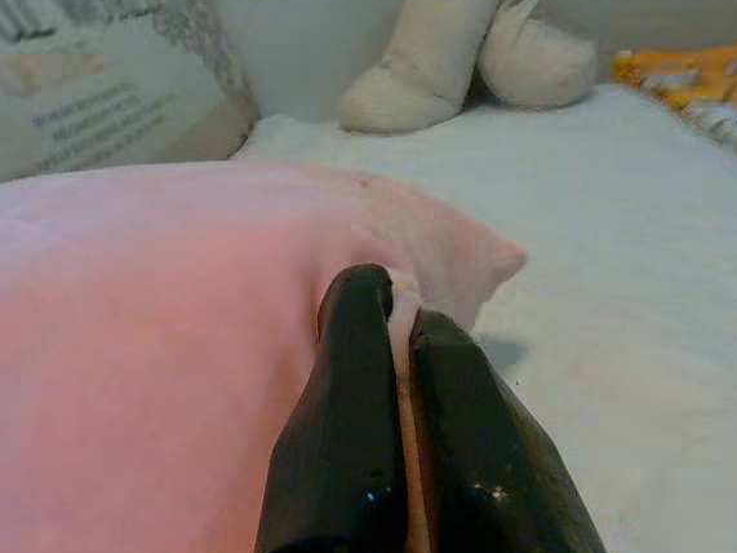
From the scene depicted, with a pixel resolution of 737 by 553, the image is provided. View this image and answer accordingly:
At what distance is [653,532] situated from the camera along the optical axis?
284mm

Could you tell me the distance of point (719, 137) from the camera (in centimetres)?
72.1

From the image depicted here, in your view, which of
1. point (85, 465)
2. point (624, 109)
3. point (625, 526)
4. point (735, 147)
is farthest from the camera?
point (624, 109)

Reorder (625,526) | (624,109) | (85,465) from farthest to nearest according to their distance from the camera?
(624,109) → (625,526) → (85,465)

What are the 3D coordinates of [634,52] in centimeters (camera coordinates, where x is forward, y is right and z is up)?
(102.1, 51.1, 43.1)

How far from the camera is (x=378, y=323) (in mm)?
81

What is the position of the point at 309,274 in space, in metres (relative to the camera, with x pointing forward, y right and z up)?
(0.118, -0.013, 0.000)

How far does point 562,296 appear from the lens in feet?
1.591

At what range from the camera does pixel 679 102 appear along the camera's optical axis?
33.05 inches

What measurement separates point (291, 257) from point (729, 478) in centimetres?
31.3

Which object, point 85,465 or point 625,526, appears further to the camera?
point 625,526

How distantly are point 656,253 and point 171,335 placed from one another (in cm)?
52.4

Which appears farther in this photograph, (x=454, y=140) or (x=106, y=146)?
(x=454, y=140)

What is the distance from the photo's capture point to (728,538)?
0.276 m

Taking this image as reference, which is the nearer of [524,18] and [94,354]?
[94,354]

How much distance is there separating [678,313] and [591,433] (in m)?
0.158

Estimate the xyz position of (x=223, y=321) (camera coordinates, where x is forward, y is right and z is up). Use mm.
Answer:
(110, -31, -9)

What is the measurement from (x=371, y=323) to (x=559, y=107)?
96.2cm

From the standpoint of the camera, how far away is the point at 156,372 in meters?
0.102

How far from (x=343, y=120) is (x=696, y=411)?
30.79 inches

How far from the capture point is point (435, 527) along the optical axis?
0.063 meters

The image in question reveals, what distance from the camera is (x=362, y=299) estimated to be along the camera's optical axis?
8.9cm

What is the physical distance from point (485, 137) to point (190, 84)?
0.564 m
